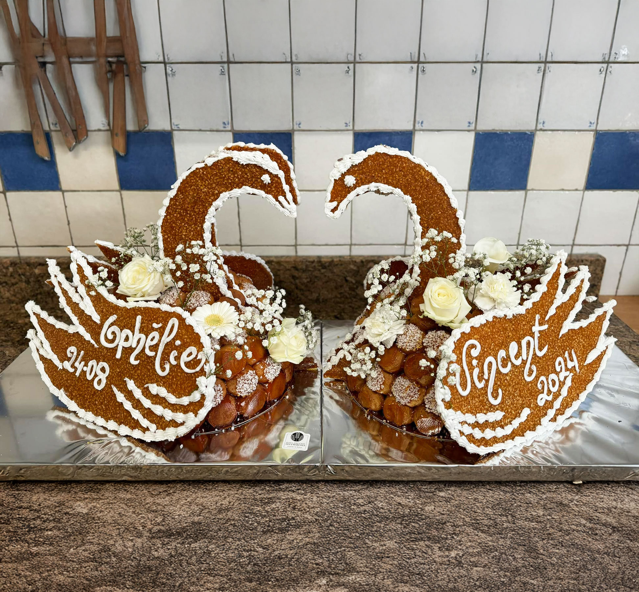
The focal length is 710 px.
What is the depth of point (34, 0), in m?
1.118
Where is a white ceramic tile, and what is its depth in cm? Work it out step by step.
Position in the image: (559, 160)
Opposite edges: (528, 187), (592, 132)
Apparent size = sqrt((592 - 528)^2 + (187 - 132)^2) = 84 px
True size ≈ 14.5 cm
Distance from the camera = focal length * true size / apparent size = 710 * 14.5 / 84 = 122.6 cm
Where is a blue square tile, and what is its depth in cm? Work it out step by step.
Position in the image: (501, 160)
Opposite edges: (472, 190), (528, 132)
Apparent size = sqrt((528 - 472)^2 + (190 - 132)^2) = 81 px
True size ≈ 14.0 cm
Distance from the camera = focal length * true size / apparent size = 710 * 14.0 / 81 = 122.7 cm
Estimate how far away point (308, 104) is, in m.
1.189
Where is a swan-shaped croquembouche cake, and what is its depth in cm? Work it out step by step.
Position in the image: (464, 322)
Opposite edges: (334, 169), (556, 427)
Apparent size = sqrt((556 - 334)^2 + (427 - 169)^2) = 340 px
True size ≈ 44.2 cm
Distance from the camera = focal length * true size / apparent size = 710 * 44.2 / 340 = 92.3 cm
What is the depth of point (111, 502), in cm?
85.6
